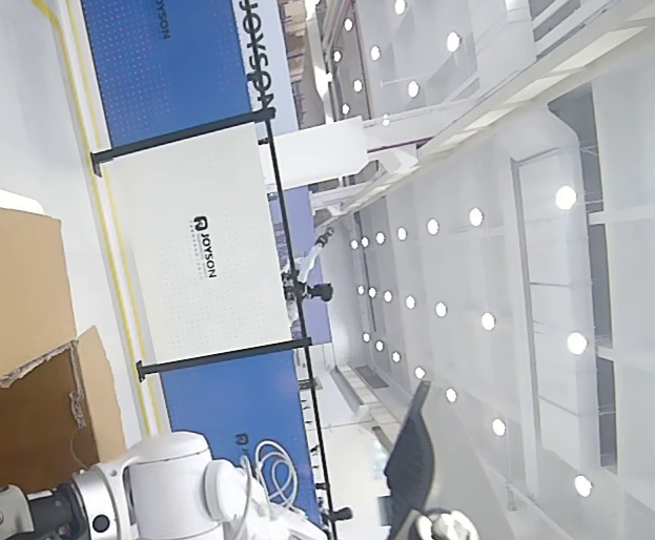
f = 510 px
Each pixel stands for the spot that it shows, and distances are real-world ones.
How far is the spot at <258, 133> from the spot at <129, 175>?
=> Around 0.84 m.
How far is the spot at <532, 244> from the spot at <55, 53>?
=> Around 5.04 m.
How far is the spot at <386, 322> from the spot at <366, 20>?
=> Around 4.13 m.
Less than 5 m from the camera: is that where the spot at <55, 53> is?
=> Yes
